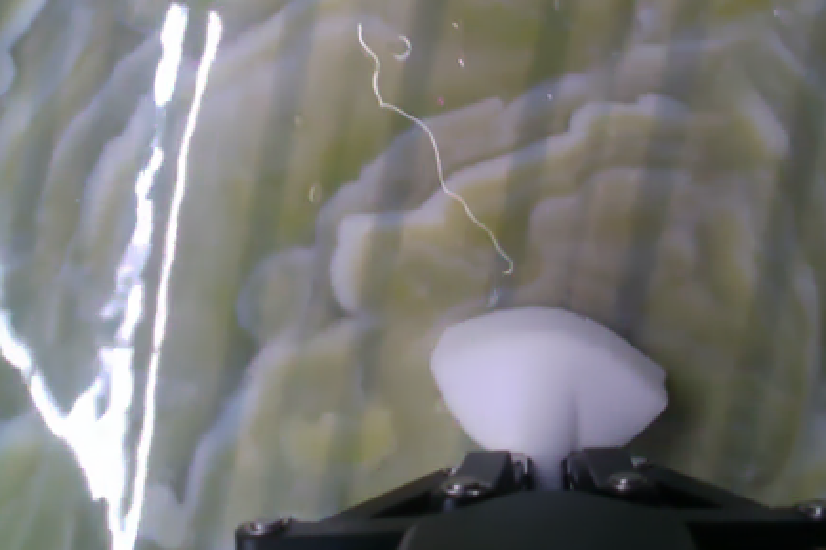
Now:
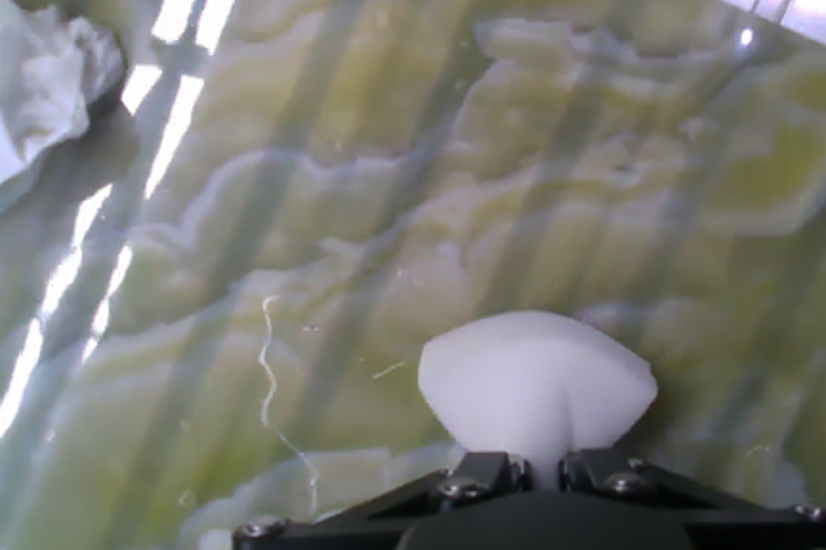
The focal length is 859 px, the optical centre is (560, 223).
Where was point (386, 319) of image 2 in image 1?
out of view
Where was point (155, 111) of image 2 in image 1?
out of view
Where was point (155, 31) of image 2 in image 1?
out of view
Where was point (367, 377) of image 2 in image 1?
[462, 31]
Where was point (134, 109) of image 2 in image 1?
out of view
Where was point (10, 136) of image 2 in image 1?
out of view
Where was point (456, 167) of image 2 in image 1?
out of view
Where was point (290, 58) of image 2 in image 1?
out of view
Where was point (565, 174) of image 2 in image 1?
out of view
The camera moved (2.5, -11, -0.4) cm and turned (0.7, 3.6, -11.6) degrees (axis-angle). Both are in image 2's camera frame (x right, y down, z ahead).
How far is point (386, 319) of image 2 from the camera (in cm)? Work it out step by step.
Match in image 1: out of view, so can't triangulate
Depth by eye ≈ 26.8 cm
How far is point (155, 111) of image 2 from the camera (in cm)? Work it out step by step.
Match in image 1: out of view, so can't triangulate
Depth by eye ≈ 27.1 cm
